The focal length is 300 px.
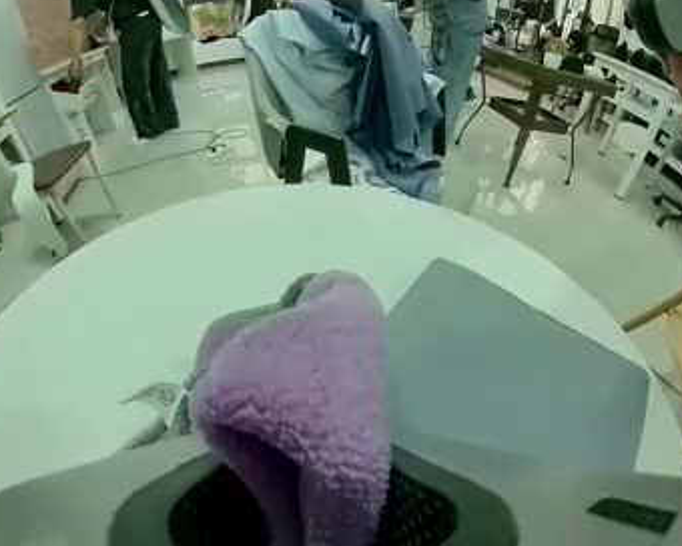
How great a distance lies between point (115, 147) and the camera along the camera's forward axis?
1.889 meters

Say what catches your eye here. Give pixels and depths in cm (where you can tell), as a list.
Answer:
- cloth (297, 432)
- notebook (516, 358): 14.6 cm

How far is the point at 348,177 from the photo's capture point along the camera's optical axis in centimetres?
48.0

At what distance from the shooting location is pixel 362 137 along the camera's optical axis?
73.4cm

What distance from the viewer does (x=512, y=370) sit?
14.2cm

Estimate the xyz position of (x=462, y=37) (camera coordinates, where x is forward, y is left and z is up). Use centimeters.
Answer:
(113.1, -57.2, 104.8)

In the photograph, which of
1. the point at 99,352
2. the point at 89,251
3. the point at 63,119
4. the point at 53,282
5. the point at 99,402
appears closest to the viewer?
the point at 99,402

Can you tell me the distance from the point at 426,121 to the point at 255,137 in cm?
153.3

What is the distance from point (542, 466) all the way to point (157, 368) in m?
0.201

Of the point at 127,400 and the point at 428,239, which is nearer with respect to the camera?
the point at 127,400

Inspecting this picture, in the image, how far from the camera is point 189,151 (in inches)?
69.93

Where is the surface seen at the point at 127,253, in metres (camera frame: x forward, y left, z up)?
(0.211, 0.174, 0.016)

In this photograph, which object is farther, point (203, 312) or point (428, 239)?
point (428, 239)

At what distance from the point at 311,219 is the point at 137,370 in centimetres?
16.7

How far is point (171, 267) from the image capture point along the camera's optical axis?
20.3cm

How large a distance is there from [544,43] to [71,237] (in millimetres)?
2504

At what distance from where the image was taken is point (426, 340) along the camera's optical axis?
154 mm

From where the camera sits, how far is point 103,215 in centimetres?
129.1
